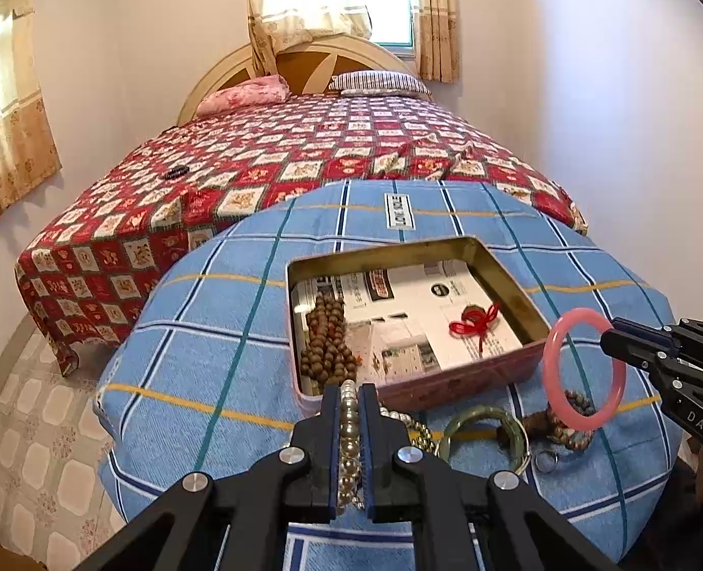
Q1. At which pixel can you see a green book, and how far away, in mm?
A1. Green book not found

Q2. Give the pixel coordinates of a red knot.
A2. 478,320

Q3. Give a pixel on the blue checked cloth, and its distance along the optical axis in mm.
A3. 220,348, 255 mm

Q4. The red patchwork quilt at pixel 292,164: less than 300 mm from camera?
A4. Nope

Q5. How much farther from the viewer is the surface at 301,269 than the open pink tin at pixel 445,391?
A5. Roughly 93 mm

